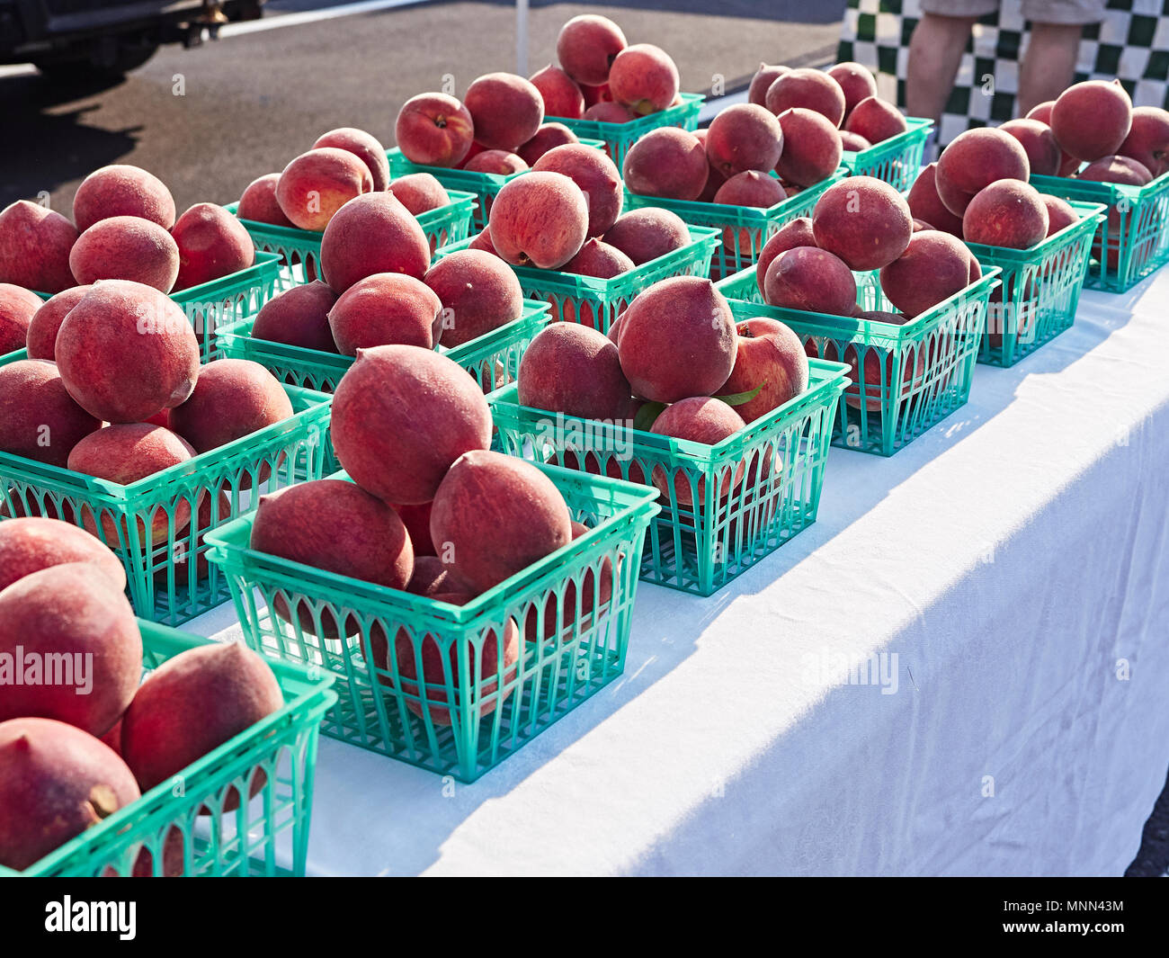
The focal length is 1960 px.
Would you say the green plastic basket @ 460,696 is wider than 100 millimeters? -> Yes.
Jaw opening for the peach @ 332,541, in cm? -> About 8.0 centimeters across.
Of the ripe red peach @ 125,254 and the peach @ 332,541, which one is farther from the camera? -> It's the ripe red peach.
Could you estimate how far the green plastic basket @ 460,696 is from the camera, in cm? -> It's about 91.3 centimeters away.
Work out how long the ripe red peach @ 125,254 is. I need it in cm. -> 6.6 centimeters.
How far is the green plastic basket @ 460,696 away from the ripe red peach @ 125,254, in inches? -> Roughly 17.9 inches in a straight line.
